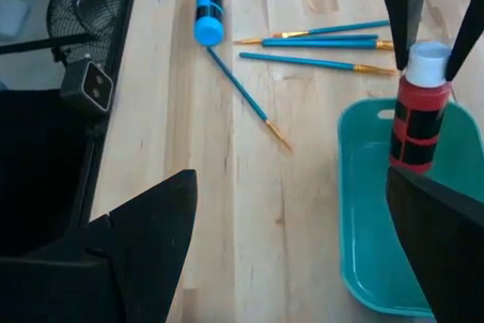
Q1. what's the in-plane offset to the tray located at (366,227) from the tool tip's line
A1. 70 millimetres right, 123 millimetres down.

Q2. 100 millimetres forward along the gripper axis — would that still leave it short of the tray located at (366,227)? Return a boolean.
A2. True

